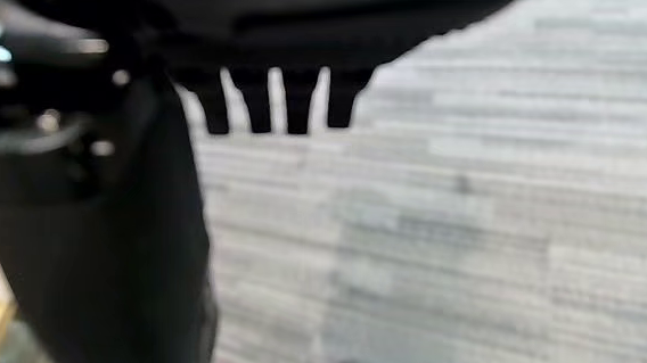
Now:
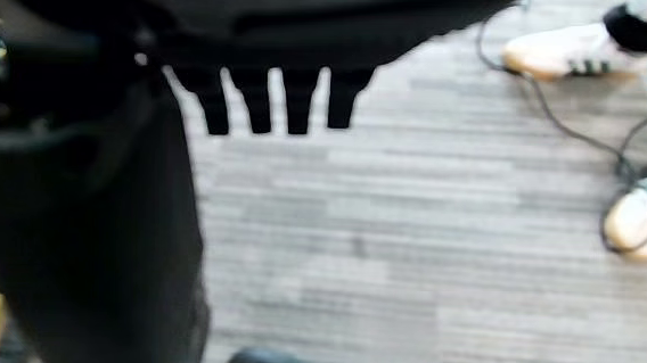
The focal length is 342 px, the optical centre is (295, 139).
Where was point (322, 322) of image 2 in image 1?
[422, 245]
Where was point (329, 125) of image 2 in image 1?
on the gripper
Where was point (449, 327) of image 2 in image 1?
[562, 264]
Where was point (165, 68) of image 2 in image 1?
on the gripper
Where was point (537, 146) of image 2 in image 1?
out of view
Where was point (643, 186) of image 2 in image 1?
out of view
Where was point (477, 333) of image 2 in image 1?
[595, 274]
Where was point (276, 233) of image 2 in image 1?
[379, 166]
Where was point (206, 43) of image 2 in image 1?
on the gripper
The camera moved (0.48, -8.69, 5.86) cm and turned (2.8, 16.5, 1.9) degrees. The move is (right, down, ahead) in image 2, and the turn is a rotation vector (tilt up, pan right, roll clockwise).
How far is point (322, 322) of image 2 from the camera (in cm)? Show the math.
In image 1: (422, 245)
Lens distortion: small
Corrected for the turn = (422, 245) rotated by (-2.8, -16.5, -1.9) degrees = (323, 254)
Parallax in y = 254 - 322 = -68 px
Pixels from centre = 254 - 139 = 115 px
Depth = (focal length * move down - pixels from centre * move ahead) / parallax = (342 * (-8.69) - 115 * 5.86) / (-68) = (-2971.98 - 673.9) / (-68) = -3645.88 / (-68) = 53.6 cm
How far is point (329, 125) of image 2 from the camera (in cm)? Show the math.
In image 1: it moves with the camera, so can't triangulate
Estimated depth ~ 12.7 cm
